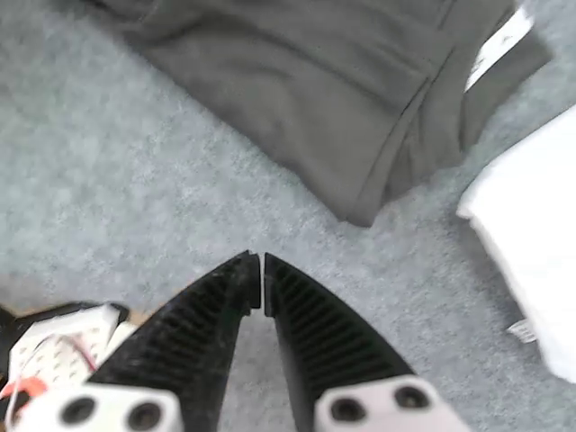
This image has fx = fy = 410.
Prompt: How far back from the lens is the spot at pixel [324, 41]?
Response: 19.5 cm.

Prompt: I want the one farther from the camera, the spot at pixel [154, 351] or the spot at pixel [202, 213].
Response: The spot at pixel [202, 213].

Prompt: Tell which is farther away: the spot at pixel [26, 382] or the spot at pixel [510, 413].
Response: The spot at pixel [510, 413].

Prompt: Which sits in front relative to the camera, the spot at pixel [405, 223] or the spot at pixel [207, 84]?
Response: The spot at pixel [207, 84].

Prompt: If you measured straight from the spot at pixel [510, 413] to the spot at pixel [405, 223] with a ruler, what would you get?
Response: 17.0 cm.

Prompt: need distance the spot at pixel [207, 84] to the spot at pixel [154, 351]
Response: 14.3 cm.

